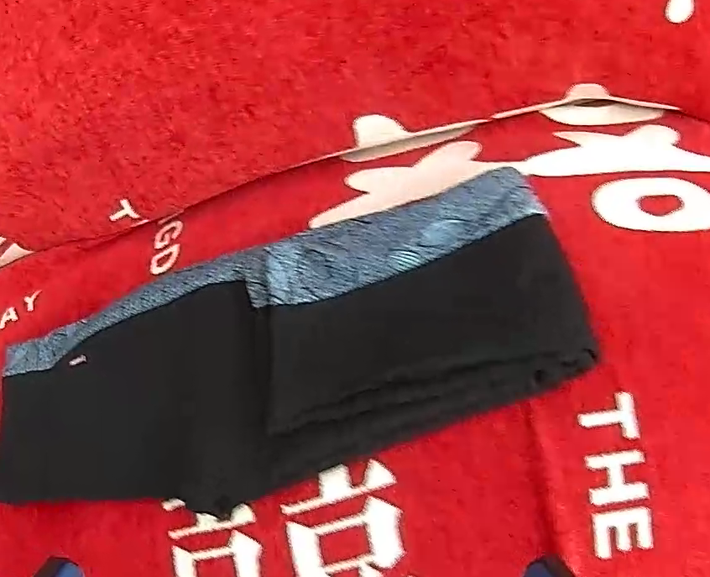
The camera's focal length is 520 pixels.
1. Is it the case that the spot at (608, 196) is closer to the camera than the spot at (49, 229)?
yes
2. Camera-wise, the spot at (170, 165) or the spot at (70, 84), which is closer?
spot at (70, 84)
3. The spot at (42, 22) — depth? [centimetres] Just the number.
32.1
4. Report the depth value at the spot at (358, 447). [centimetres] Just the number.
32.6
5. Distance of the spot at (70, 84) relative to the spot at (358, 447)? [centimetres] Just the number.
36.6
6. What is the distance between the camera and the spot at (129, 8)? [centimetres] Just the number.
32.1
